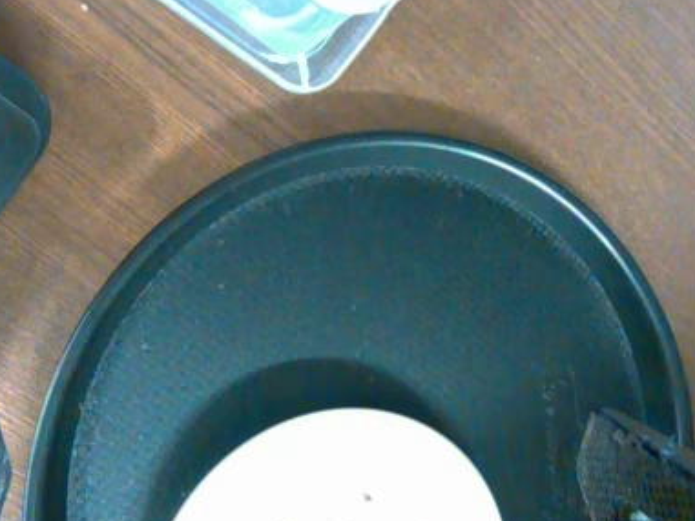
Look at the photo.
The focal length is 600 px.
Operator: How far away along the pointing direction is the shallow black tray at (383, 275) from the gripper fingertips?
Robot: 20.7 centimeters in the pointing direction.
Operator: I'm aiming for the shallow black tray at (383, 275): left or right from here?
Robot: Right for the shallow black tray at (383, 275).
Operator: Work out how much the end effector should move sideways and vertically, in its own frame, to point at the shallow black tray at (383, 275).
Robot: Move 4.6 centimeters right and 8.9 centimeters down.
